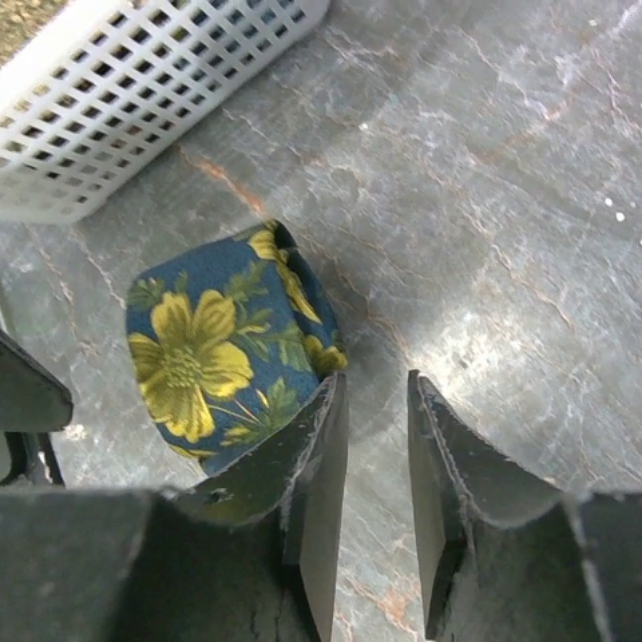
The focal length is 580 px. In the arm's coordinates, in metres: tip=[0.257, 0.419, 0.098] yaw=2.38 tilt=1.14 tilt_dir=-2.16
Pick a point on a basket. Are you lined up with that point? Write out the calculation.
Basket: at (131, 66)
Where the gripper would land if lowered vertically: (454, 411)
Error right in the picture: about -0.114 m
Error up in the picture: about 0.137 m
Picture right, in the arm's axes = (cos(yaw), sin(yaw)) = (cos(2.38), sin(2.38)) = (-0.724, 0.690)
Picture up, in the arm's axes = (-sin(yaw), cos(yaw)) = (-0.690, -0.724)
Move = error right * picture right + error up * picture up = -0.114 * (-0.724, 0.690) + 0.137 * (-0.690, -0.724) = (-0.012, -0.178) m
New position = tip + move = (0.257, 0.419) + (-0.012, -0.178) = (0.245, 0.241) m
Distance to move = sqrt((-0.012)^2 + (-0.178)^2) = 0.178 m
Lined up (within 0.02 m)? 0.178 >= 0.02, so no
